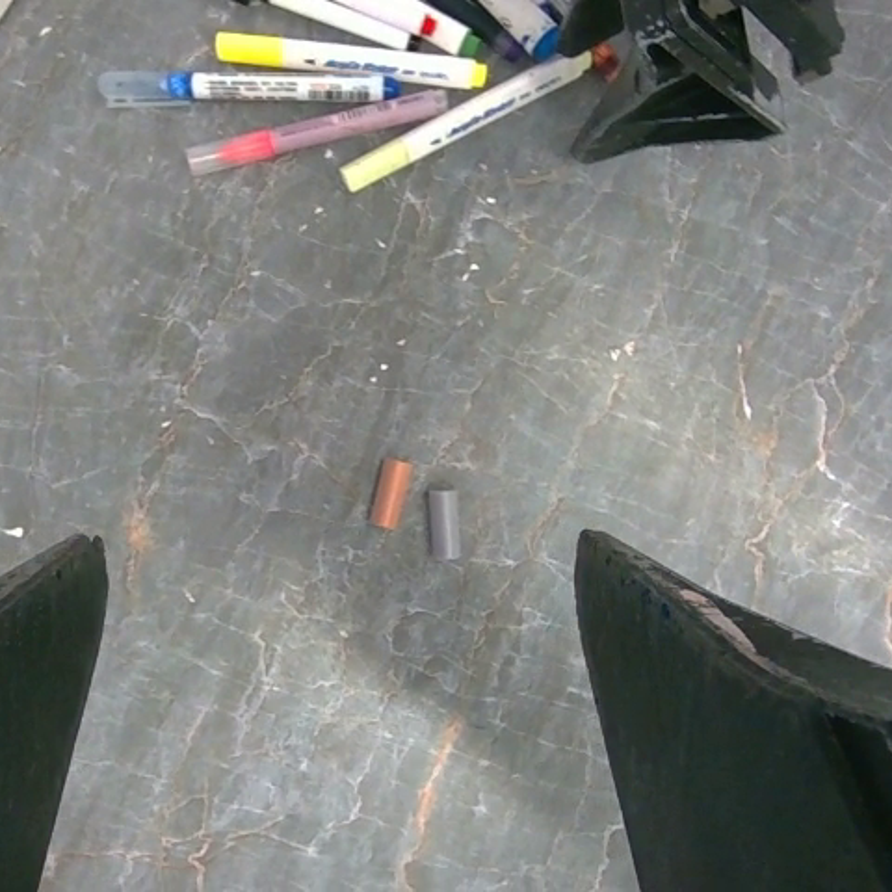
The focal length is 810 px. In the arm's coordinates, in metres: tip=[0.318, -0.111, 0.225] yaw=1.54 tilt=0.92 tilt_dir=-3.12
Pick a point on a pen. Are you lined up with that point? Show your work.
Pen: pixel (255, 147)
Where the gripper would land, going straight down: (373, 509)
Offset right in the picture ≈ -0.051 m
Offset up in the picture ≈ 0.161 m
Picture right, in the arm's axes = (cos(yaw), sin(yaw)) = (cos(1.54), sin(1.54)) = (0.031, 1.000)
Picture up, in the arm's axes = (-sin(yaw), cos(yaw)) = (-1.000, 0.031)
Move = offset right · picture right + offset up · picture up = -0.051 · (0.031, 1.000) + 0.161 · (-1.000, 0.031) = (-0.163, -0.046) m
Goal = tip + move = (0.318, -0.111) + (-0.163, -0.046) = (0.155, -0.157) m
Length of the move = √((-0.163)² + (-0.046)²) = 0.169 m
Lined up (within 0.02 m)? 0.169 ≥ 0.02, so no
